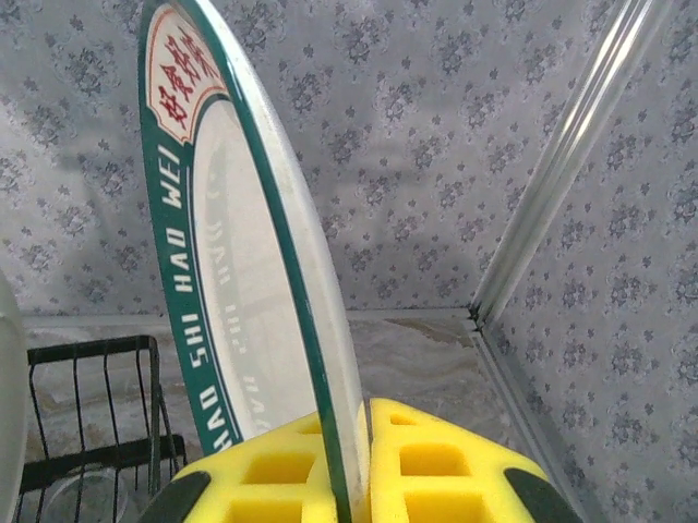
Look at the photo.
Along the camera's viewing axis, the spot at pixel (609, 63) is 52.6 centimeters out.
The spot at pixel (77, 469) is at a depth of 43.2 centimeters.
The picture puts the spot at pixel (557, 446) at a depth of 63.7 centimeters.
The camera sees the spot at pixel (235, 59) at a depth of 6.7 centimeters.
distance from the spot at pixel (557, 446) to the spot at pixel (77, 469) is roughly 63.0 centimeters
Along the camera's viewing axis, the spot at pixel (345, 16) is 45.9 centimeters out.
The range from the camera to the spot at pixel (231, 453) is 6.9 centimeters.
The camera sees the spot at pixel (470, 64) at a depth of 51.7 centimeters.
